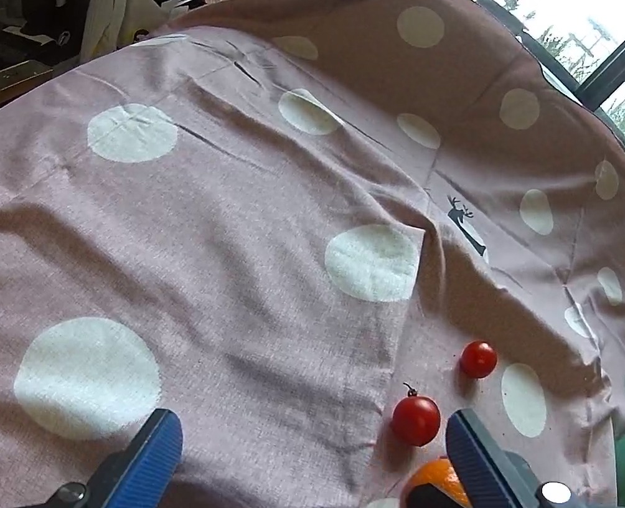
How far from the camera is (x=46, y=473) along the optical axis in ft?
0.347

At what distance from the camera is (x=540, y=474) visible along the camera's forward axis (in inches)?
8.77

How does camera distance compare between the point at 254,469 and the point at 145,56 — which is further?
the point at 145,56

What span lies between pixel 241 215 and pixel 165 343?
99 millimetres

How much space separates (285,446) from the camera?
0.148 m

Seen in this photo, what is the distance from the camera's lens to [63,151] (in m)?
0.202

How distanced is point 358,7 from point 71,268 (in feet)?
1.637

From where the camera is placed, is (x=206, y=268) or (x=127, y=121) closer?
(x=206, y=268)

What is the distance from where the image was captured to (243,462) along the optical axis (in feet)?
0.433

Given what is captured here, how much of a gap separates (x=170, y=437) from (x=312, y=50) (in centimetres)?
50.2

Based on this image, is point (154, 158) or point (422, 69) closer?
point (154, 158)

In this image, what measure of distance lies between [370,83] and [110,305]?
43.5 centimetres

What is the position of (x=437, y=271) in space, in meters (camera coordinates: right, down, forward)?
(0.091, 0.011, 0.270)

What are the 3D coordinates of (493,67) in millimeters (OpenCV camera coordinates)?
(254, -280, 462)

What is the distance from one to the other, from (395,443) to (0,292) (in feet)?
0.738

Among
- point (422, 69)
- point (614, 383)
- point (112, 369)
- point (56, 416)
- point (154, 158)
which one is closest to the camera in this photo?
point (56, 416)

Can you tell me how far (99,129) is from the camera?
0.226 m

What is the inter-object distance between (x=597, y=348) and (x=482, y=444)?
34.9 centimetres

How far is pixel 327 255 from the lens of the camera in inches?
9.54

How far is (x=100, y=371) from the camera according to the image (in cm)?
14.5

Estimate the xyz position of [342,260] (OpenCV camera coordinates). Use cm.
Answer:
(1.9, 0.4, 24.1)

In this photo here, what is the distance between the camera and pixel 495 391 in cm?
25.6

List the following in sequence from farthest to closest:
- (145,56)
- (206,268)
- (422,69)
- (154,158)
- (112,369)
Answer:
(422,69)
(145,56)
(154,158)
(206,268)
(112,369)
